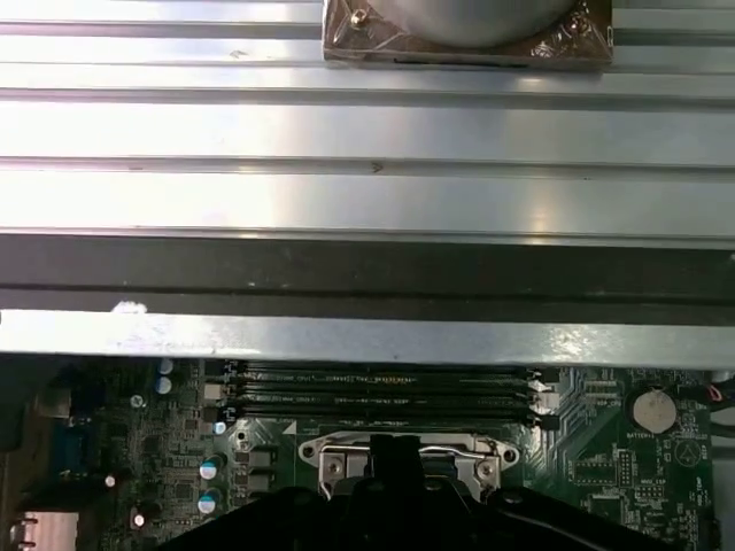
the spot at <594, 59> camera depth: 0.247 m
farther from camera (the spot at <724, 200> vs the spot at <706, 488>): The spot at <724, 200>
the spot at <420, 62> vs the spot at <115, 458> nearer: The spot at <115, 458>
